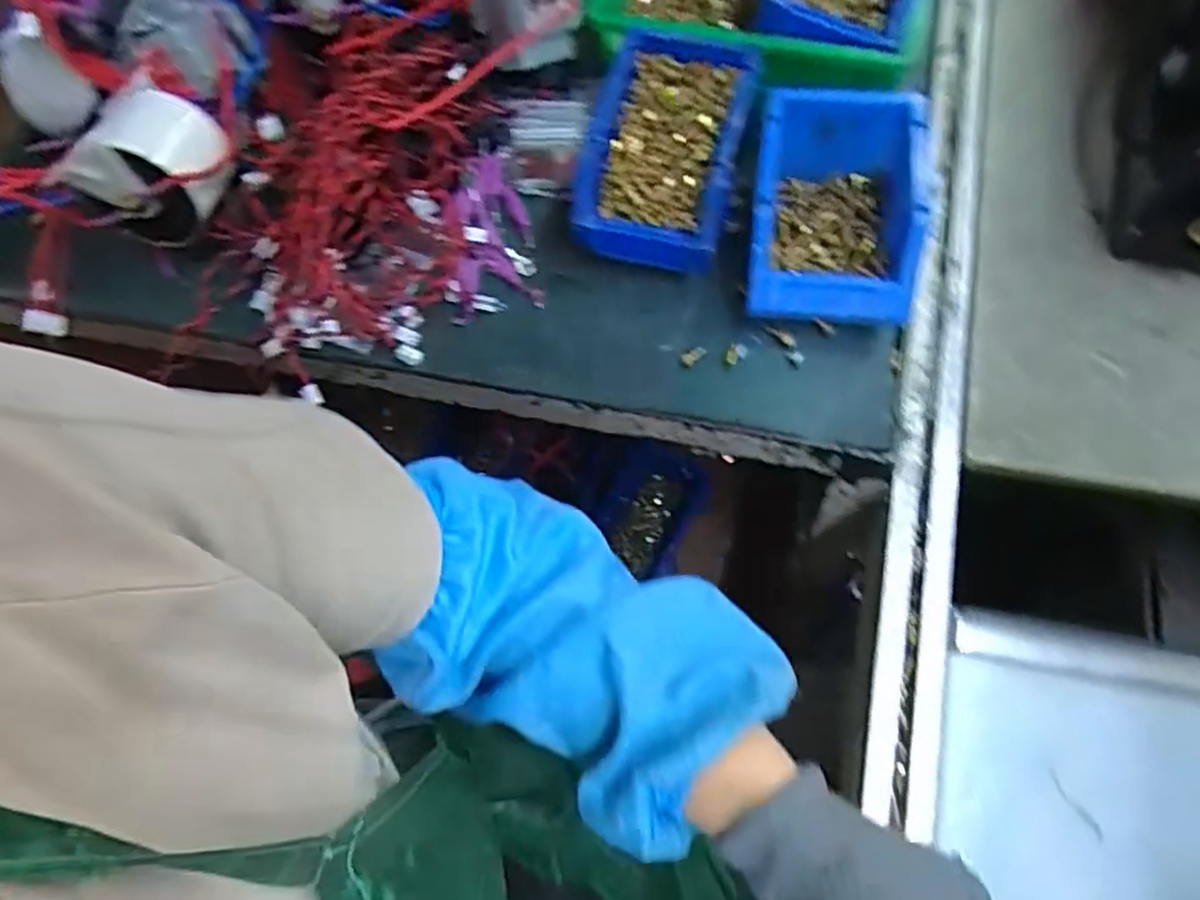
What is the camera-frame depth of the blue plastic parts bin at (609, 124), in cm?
52.1
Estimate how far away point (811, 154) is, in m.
0.455
